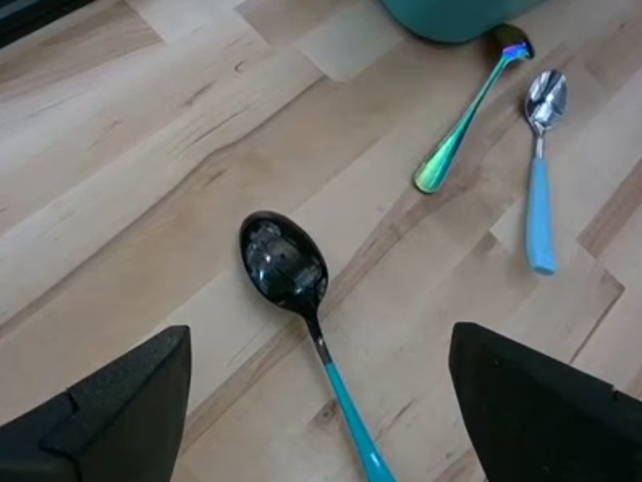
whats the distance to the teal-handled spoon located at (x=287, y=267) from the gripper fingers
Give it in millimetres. Looks like 166 mm.
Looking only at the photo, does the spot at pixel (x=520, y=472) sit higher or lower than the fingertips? In the photo, the spot at pixel (x=520, y=472) appears lower than the fingertips.
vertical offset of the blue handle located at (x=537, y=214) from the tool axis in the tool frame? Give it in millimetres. Shift 32 mm down.
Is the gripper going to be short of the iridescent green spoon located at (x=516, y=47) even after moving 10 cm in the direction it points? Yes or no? yes
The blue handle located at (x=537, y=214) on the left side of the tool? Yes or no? no
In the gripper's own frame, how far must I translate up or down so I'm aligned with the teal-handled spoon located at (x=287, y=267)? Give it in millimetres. Move 46 mm down.
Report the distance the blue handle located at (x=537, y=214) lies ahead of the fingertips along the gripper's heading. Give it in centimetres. 21.7 cm from the fingertips.
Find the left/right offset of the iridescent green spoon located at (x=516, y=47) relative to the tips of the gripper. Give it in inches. Estimate: 6.3 in to the right.
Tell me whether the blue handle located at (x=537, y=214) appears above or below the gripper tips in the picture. In the picture, the blue handle located at (x=537, y=214) is above the gripper tips.
